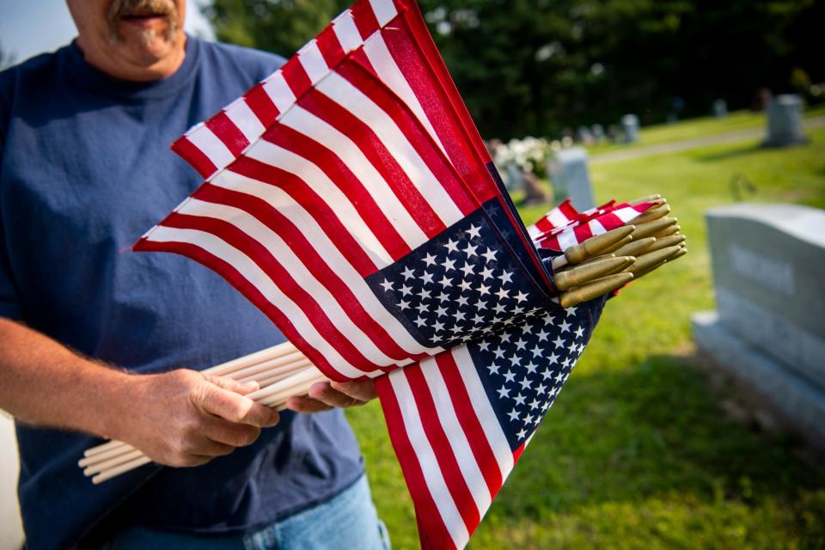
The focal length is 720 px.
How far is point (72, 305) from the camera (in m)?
0.913
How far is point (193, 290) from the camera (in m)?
0.924
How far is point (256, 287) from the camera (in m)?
0.774
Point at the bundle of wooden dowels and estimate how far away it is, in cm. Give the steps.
Pixel: (568, 277)
Edge pixels: (82, 461), (680, 234)
Size in the image = √((680 - 82)² + (461 - 234)²) = 640 px
True size ≈ 68.0 cm
Depth = focal length × true size / size in the image = 720 × 68.0 / 640 = 76.5 cm
